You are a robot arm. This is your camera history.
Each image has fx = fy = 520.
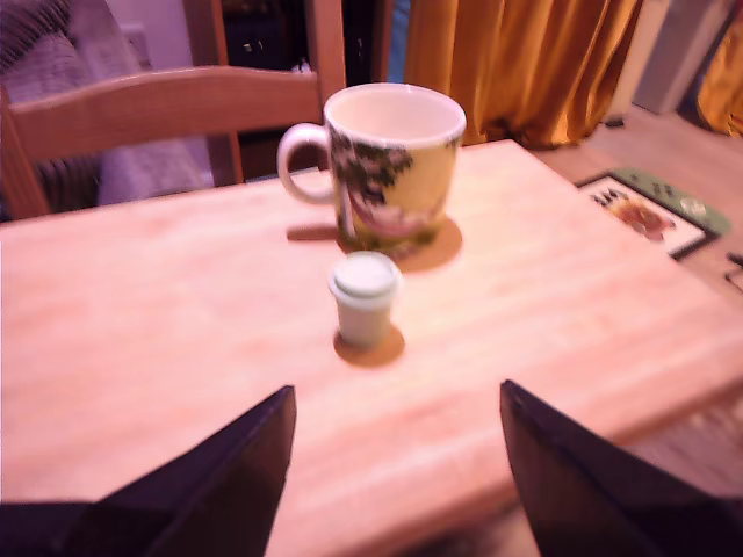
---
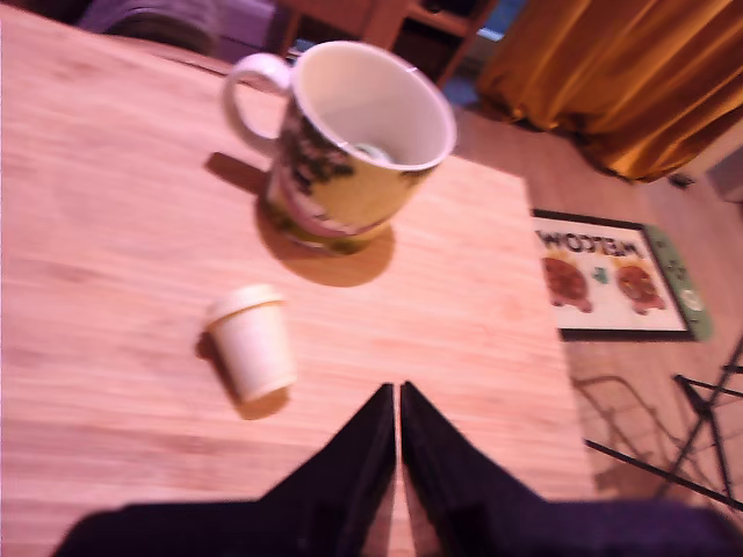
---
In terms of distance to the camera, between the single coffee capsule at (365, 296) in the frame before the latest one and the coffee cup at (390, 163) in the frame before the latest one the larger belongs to the coffee cup.
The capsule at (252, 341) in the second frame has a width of 3 centimetres.
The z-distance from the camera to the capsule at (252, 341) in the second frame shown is 21 centimetres.
